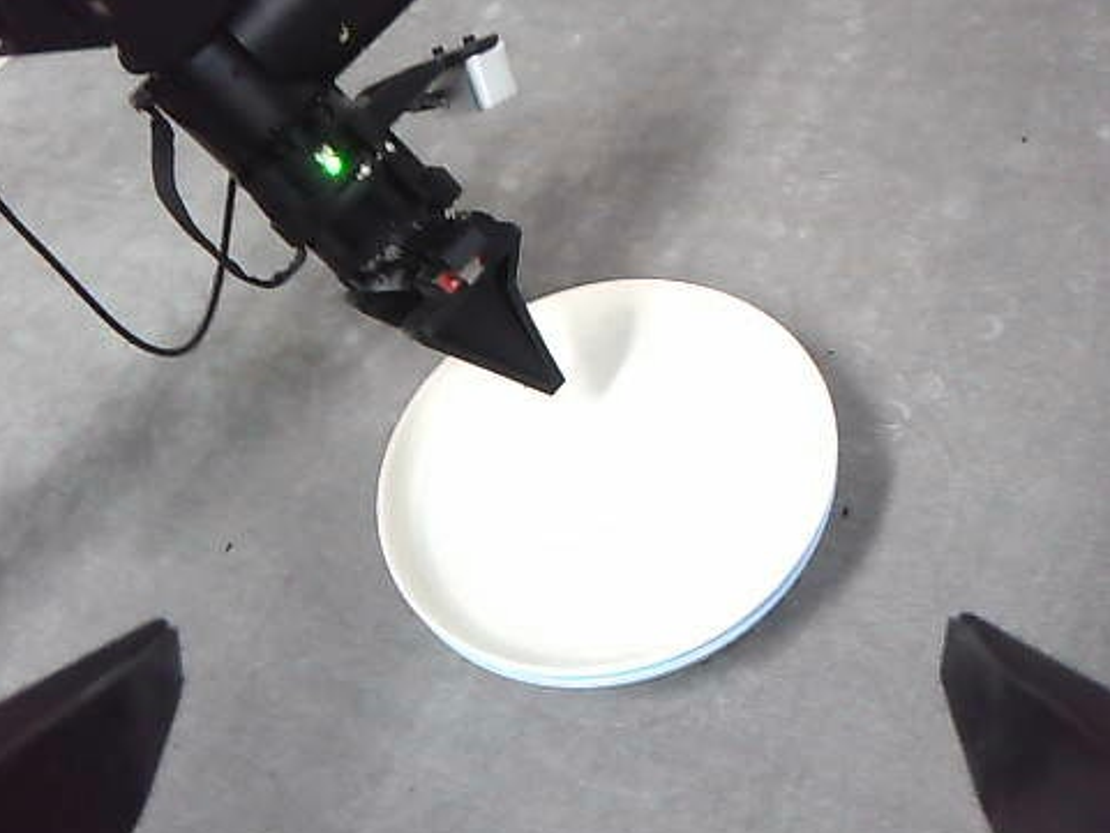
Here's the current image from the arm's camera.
### Give your best guess for how wide the blue plate is. Use centimeters. Reply in plain English.
Just about 20.1 cm.

### How far off is the desk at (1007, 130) from whoever took this picture? Use centimeters. Reply in plain English.
That's 55.4 cm.

